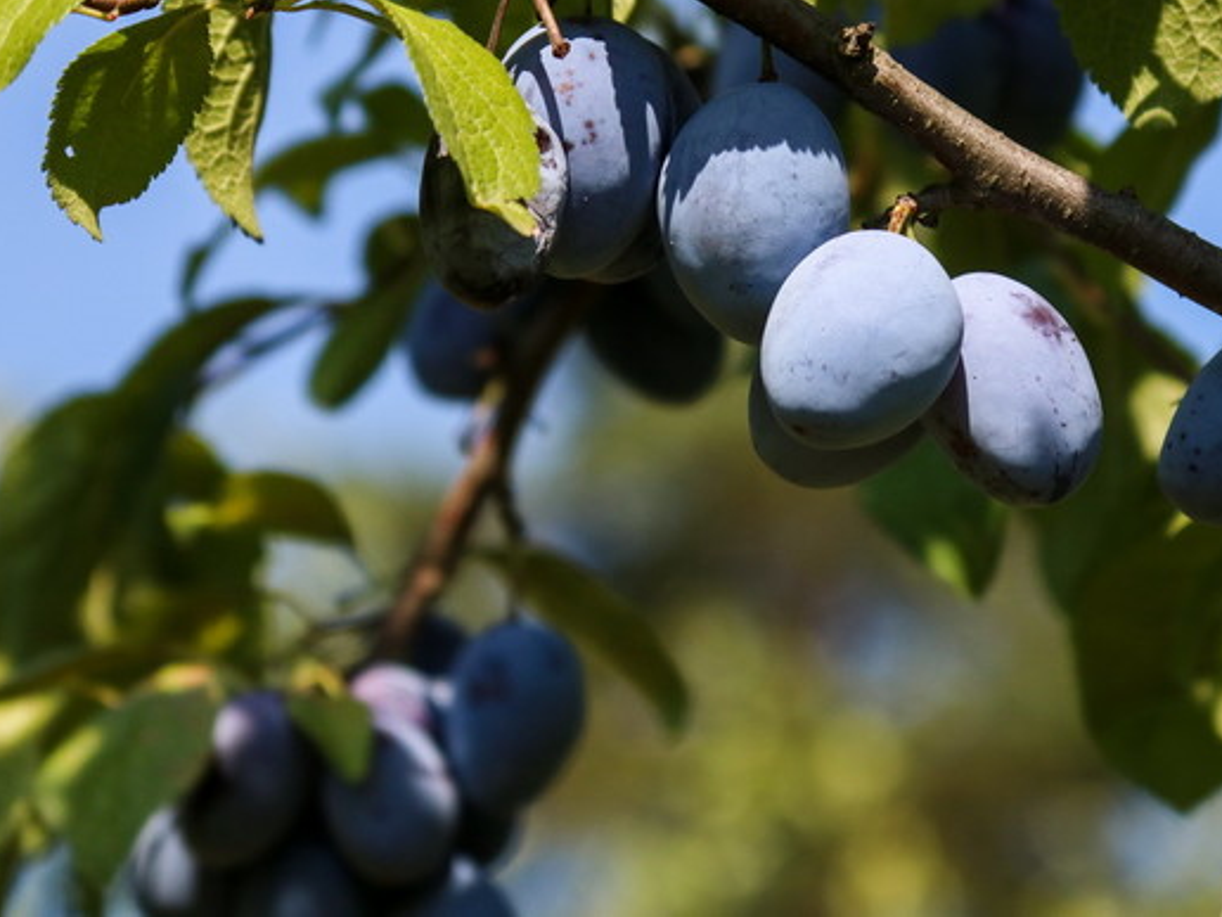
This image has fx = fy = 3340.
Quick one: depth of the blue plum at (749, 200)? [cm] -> ~51.3 cm
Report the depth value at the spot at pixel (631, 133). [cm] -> ~52.8 cm
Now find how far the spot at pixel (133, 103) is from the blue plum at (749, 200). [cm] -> ~10.1 cm
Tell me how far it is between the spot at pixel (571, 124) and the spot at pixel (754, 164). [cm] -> ~3.0 cm
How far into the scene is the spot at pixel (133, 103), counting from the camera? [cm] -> ~52.9 cm
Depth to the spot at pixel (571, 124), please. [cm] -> ~52.2 cm
